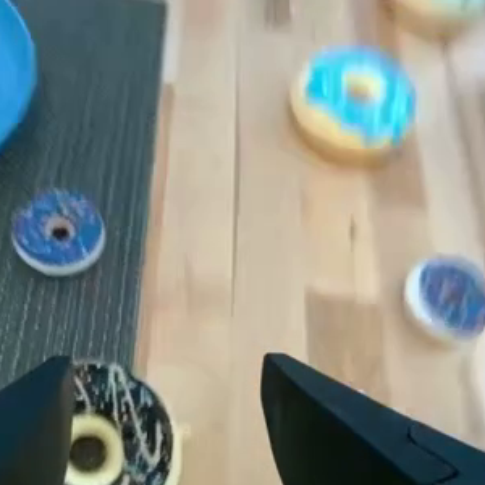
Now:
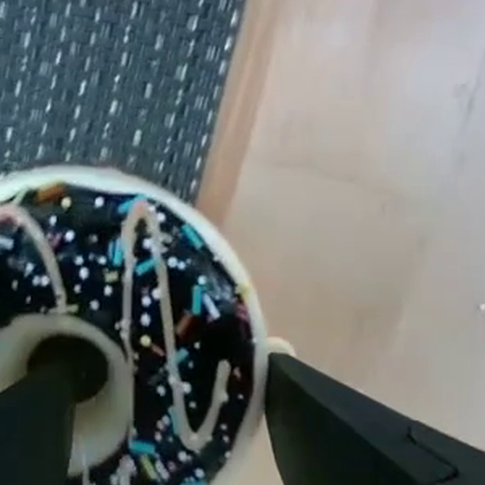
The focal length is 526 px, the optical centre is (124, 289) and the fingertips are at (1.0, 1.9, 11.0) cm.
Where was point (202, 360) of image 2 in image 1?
[148, 422]
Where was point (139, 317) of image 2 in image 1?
[121, 408]
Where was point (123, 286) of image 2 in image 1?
[113, 395]
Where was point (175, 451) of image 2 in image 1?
[145, 467]
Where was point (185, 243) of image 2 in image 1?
[132, 378]
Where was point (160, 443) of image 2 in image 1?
[139, 465]
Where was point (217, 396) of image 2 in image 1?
[158, 438]
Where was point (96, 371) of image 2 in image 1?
[99, 454]
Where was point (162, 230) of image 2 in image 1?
[124, 375]
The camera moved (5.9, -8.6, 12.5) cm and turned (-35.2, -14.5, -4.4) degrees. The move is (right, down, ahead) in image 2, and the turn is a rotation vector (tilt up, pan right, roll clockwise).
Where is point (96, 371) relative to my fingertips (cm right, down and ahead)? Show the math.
Same point in image 1: (99, 454)
Lens distortion: small
With the camera's turn undone = (99, 454) rotated by (35.2, 14.5, 4.4) degrees = (238, 122)
Parallax in y = 122 - 371 = -249 px
Pixels from centre = 122 - 289 = -167 px
Depth = (focal length * move down - pixels from centre * move ahead) / parallax = (526 * (-8.6) - (-167) * 12.5) / (-249) = (-4523.6 - (-2087.5)) / (-249) = -2436.1 / (-249) = 9.8 cm
Right of the camera = (x - centre x) * depth / focal length = (96 - 124) * 9.8 / 526 = -0.5 cm
Down from the camera = (y - centre y) * depth / focal length = (371 - 289) * 9.8 / 526 = 1.5 cm
From the fingertips = (right, down, depth) - fingertips = (-0.5, 1.5, 9.8) - (1.0, 1.9, 11.0) = (-1.5, -0.4, -1.2) cm
Would the fingertips close on that exact spot? yes
